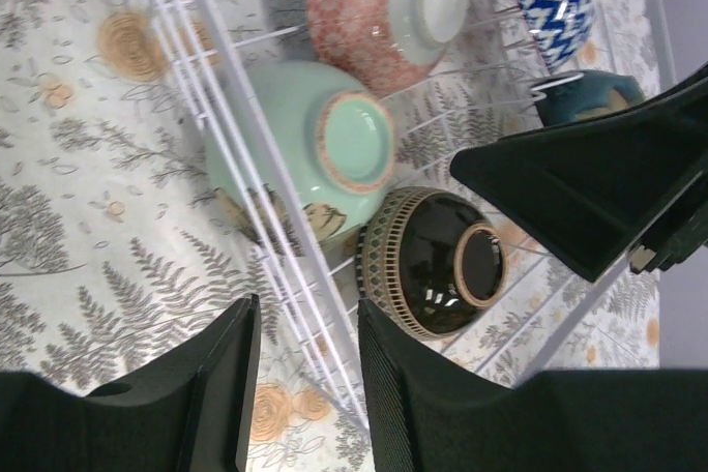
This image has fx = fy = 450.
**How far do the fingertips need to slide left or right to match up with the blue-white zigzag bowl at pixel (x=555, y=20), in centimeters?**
17.5 centimeters to the right, more or less.

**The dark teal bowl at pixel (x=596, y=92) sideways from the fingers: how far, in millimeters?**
225 millimeters to the right to line up with the dark teal bowl at pixel (x=596, y=92).

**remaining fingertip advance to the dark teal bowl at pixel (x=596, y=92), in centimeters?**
About 23.5 centimeters, forward only.

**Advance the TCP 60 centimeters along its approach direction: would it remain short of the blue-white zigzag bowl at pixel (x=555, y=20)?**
No.

